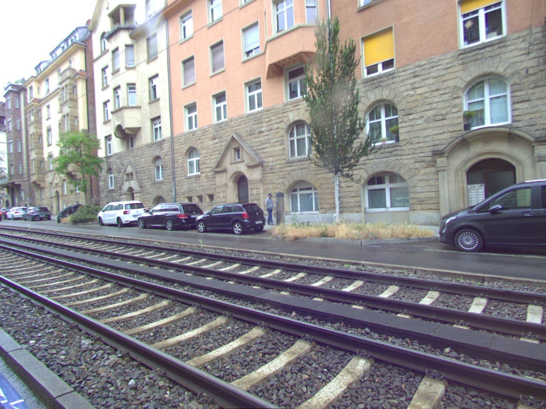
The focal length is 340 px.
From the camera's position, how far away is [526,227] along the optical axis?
885cm

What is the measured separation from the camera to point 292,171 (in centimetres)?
1902

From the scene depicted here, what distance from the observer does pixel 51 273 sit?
26.3ft

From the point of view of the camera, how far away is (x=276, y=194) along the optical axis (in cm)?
1966

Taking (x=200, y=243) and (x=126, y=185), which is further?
(x=126, y=185)

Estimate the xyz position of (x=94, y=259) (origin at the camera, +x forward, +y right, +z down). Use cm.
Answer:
(920, -493, 147)

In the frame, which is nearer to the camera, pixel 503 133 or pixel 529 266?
pixel 529 266

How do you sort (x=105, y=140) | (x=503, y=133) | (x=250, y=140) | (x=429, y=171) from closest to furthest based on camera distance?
(x=503, y=133), (x=429, y=171), (x=250, y=140), (x=105, y=140)

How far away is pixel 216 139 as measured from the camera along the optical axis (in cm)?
2281

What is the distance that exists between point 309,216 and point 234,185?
628 centimetres

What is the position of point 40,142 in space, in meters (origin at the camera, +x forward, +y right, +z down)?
(44.08, -30.95, -8.03)

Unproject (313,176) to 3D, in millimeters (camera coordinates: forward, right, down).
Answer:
(18165, 2126, -1469)

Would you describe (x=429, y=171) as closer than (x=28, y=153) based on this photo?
Yes

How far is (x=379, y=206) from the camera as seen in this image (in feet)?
54.6

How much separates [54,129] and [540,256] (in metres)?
48.3

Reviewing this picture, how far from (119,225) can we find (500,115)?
69.2 feet

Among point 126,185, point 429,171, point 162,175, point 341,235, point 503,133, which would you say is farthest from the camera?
point 126,185

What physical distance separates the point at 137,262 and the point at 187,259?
4.44 feet

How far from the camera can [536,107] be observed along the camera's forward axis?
40.7ft

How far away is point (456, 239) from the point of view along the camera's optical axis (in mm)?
9917

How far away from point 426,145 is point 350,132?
336 cm

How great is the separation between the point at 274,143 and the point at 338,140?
6869 millimetres

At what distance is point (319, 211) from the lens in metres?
18.0
